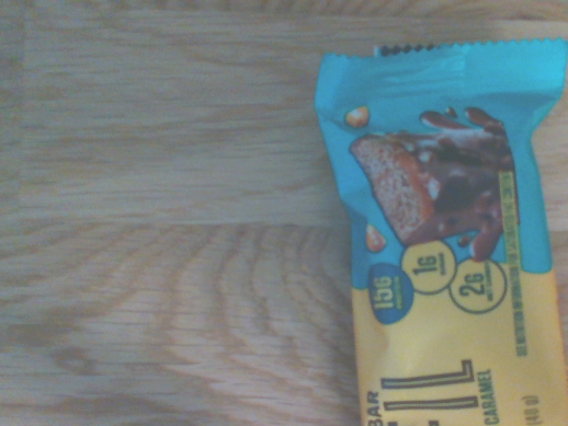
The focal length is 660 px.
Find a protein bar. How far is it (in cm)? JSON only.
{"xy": [451, 308], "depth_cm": 15.0}
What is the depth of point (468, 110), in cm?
15.5
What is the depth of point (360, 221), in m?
0.154
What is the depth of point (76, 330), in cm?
16.3
